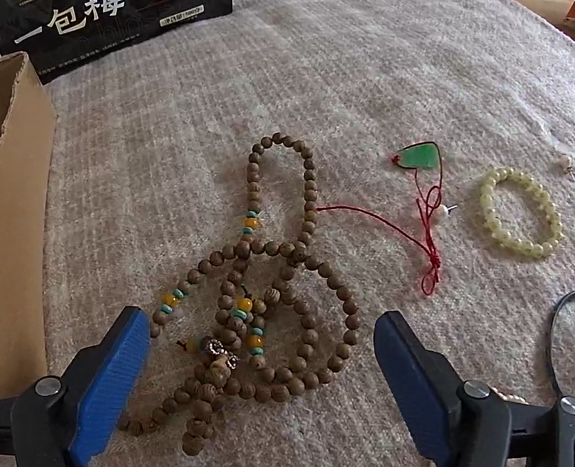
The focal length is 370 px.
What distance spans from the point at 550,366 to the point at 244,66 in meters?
0.275

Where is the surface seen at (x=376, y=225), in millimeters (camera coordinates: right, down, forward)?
(44, -4, 176)

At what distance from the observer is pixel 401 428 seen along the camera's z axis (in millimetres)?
126

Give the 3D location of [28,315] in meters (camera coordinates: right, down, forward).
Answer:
(-0.114, 0.038, 0.129)

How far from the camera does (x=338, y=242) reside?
17.2cm

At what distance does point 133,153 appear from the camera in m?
0.210

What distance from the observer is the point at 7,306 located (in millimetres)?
112

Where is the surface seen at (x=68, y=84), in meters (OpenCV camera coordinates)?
(-0.196, -0.134, 0.267)

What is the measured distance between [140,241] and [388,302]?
0.123 metres

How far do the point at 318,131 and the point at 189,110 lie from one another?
0.089 metres

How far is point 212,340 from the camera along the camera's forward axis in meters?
0.142

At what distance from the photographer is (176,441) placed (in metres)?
0.125

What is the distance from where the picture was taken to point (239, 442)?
0.125 m

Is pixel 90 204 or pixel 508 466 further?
pixel 90 204

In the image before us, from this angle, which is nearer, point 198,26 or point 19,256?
point 19,256

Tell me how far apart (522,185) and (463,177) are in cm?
4.3

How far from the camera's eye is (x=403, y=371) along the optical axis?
0.089 metres

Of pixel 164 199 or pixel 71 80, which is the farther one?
pixel 71 80

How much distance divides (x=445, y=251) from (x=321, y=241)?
62 mm

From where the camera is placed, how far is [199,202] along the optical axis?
0.186 meters

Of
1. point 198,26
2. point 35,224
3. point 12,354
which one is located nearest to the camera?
point 12,354

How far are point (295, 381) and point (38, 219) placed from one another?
15.9 cm

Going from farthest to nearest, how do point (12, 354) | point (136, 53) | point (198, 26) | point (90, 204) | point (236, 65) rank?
point (198, 26), point (136, 53), point (236, 65), point (90, 204), point (12, 354)
